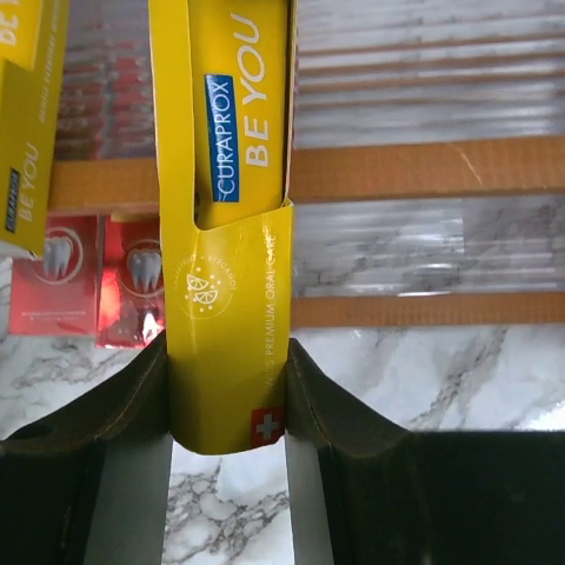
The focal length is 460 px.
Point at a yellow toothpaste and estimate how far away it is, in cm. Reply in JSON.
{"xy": [240, 38], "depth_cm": 11.1}
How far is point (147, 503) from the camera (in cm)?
8.0
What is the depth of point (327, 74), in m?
0.34
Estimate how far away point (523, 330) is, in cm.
30.7
